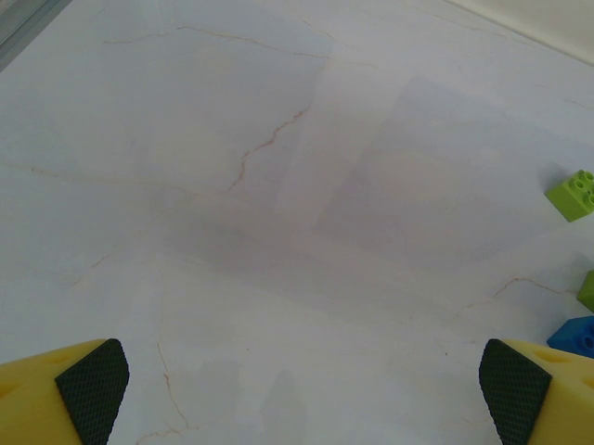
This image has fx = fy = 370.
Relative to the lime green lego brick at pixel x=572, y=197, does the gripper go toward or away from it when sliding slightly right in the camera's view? toward
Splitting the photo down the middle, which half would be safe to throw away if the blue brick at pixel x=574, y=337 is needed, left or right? left
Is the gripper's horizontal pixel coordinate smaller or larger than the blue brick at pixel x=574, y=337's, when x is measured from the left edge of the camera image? smaller
